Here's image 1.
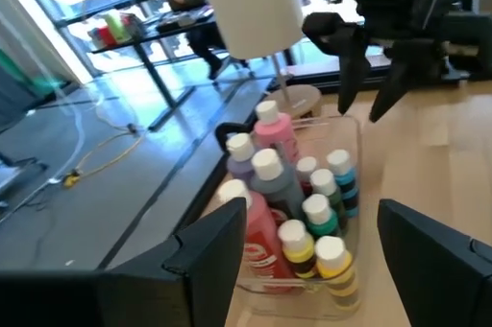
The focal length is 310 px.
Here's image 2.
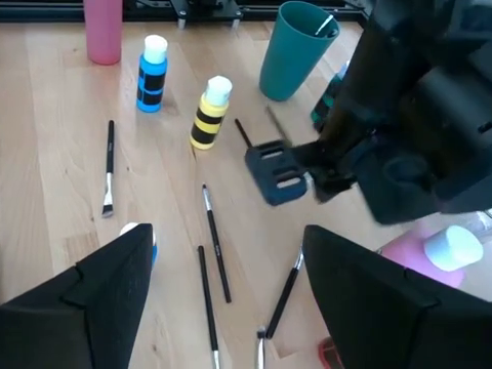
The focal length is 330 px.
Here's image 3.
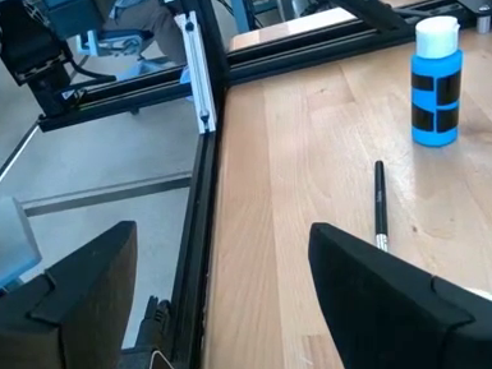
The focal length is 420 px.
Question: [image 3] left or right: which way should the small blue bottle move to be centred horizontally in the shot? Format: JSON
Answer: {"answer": "left"}

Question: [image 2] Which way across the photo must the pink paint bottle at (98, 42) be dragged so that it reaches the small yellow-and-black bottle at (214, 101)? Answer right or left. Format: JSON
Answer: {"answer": "right"}

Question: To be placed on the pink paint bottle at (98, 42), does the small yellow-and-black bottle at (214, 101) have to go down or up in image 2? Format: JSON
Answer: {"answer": "up"}

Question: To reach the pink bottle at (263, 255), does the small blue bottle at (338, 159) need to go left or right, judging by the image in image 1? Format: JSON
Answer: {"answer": "left"}

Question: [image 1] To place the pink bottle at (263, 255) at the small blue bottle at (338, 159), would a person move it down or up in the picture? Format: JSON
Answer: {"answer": "up"}

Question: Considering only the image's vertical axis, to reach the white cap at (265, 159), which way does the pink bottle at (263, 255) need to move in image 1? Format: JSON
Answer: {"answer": "up"}

